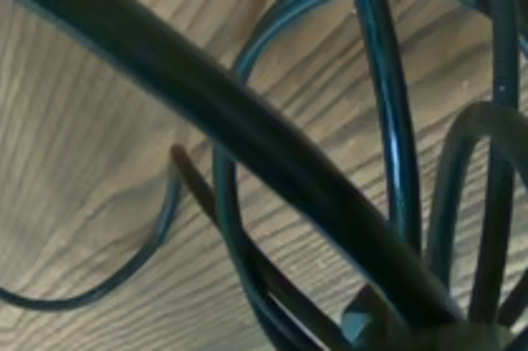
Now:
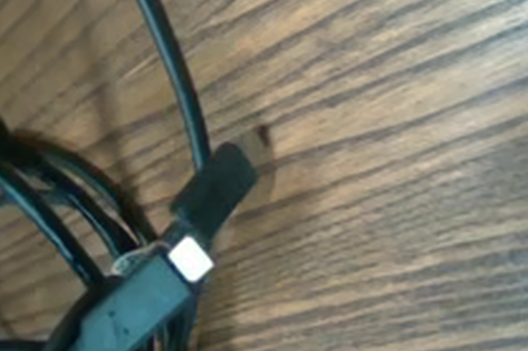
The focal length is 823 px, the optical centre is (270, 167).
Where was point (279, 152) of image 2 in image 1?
out of view
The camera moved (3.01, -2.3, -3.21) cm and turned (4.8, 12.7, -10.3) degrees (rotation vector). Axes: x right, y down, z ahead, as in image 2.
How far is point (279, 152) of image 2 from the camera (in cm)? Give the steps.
Same point in image 1: out of view, so can't triangulate
Depth: about 19.5 cm
